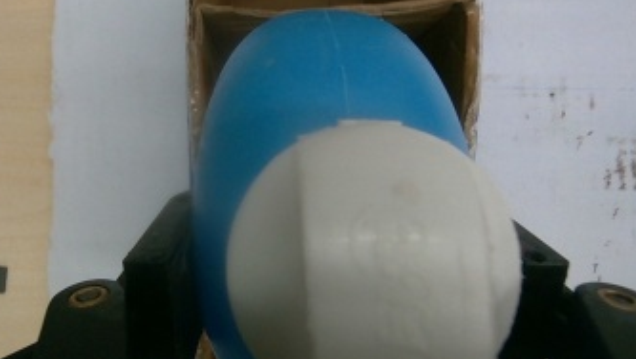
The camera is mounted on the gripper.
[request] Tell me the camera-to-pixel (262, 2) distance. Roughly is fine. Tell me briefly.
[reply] Roughly 0.30 meters.
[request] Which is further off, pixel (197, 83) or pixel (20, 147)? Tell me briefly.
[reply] Probably pixel (20, 147).
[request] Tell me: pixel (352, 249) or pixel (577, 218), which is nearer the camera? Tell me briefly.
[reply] Pixel (352, 249).
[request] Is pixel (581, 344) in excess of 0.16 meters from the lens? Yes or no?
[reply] No.
